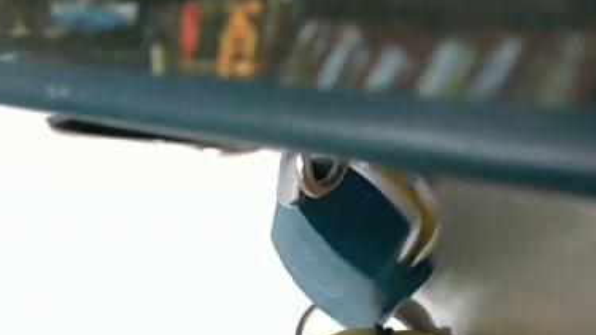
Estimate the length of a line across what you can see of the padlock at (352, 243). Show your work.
Physical span ≈ 2.6 cm
Edge pixels: (271, 232), (429, 254)
Span in pixels = √((429 - 271)² + (254 - 232)²) = 160 px
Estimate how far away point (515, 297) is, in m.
0.099
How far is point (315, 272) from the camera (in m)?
0.097
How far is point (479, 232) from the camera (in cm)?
10.3
